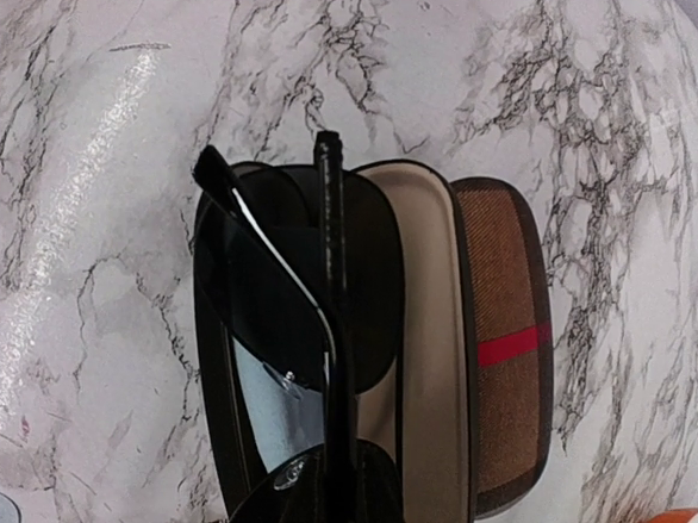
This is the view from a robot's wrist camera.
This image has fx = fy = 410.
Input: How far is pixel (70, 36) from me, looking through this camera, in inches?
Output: ~5.6 in.
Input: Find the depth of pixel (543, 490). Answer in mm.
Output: ~207 mm.
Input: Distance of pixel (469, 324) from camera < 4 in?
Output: No.
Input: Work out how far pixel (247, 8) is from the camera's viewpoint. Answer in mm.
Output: ~168 mm.
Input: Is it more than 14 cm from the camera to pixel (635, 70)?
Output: Yes.
